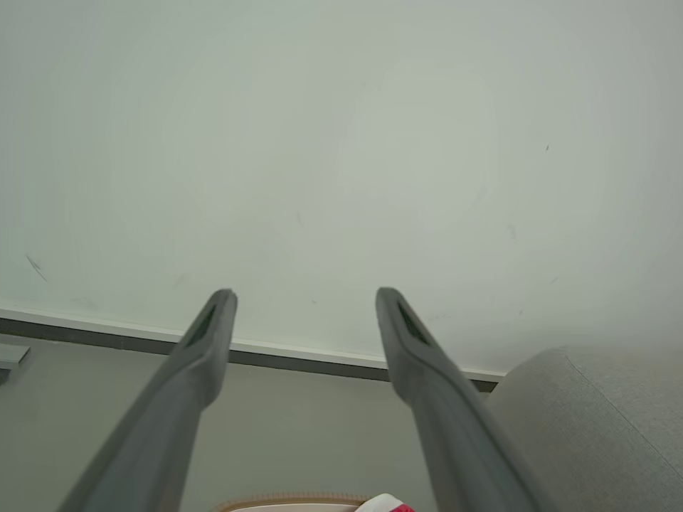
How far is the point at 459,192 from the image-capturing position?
679 mm

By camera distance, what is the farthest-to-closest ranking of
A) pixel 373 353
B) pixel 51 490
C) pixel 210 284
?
pixel 373 353 > pixel 210 284 > pixel 51 490

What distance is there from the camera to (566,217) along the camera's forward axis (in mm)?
748

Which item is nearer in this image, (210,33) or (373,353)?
(210,33)

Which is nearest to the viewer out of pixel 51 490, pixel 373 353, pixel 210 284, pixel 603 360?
pixel 51 490

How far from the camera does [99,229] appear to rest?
1.891 ft

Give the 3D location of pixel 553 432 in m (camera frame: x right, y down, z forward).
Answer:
(0.311, 0.260, 0.529)

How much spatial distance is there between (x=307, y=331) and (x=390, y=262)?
0.24 m

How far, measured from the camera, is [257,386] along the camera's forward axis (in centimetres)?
73.7

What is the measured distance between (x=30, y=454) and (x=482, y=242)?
88.4 centimetres

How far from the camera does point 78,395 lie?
0.57 meters

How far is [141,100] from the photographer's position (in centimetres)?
50.5

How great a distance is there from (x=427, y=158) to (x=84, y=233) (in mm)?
630

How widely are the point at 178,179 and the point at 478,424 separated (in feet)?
2.00

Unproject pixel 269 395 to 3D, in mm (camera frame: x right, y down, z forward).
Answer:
(-154, 301, 727)

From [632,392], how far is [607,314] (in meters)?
0.46

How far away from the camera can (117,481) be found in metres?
0.05

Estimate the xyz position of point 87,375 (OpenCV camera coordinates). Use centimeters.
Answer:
(-49.8, 23.4, 61.0)

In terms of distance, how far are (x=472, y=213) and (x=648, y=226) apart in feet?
1.34

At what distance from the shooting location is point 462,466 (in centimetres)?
5.9

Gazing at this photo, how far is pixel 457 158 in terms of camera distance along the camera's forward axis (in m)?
0.65

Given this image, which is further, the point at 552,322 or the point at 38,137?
the point at 552,322

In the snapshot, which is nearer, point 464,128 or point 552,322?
point 464,128
